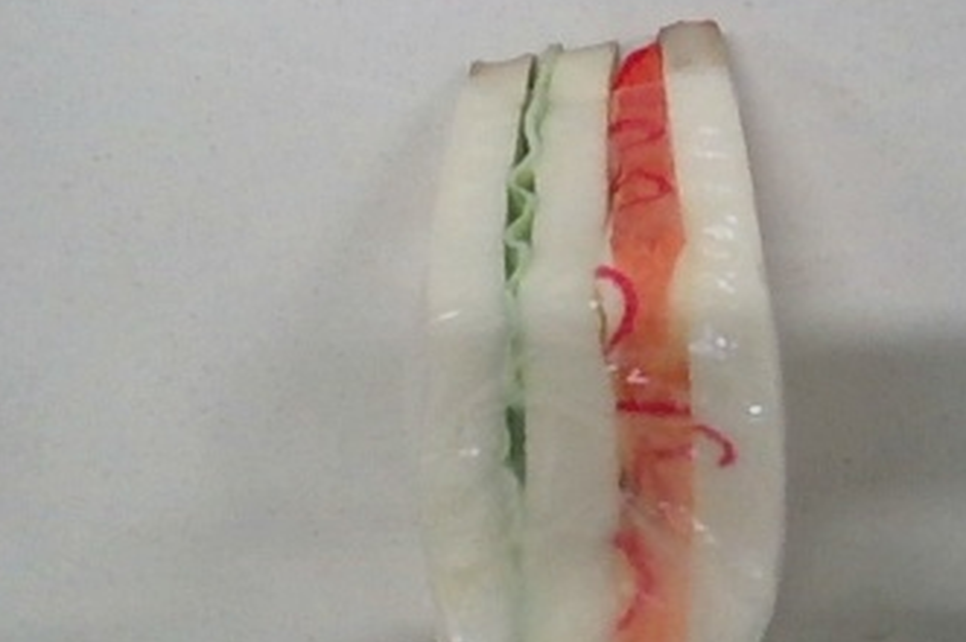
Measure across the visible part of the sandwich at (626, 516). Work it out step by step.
Actual size ≈ 4.7 cm
Edge pixels: (421, 516), (783, 516)
Apparent size = 783 - 421 = 362 px
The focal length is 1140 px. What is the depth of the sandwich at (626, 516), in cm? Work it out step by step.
Distance = focal length * actual size / apparent size = 1140 * 4.7 / 362 = 14.8 cm
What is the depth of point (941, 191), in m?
0.210
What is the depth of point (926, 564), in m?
0.221
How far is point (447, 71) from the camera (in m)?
0.207
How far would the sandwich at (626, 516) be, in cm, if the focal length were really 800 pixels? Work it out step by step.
Distance = focal length * actual size / apparent size = 800 * 4.7 / 362 = 10.4 cm
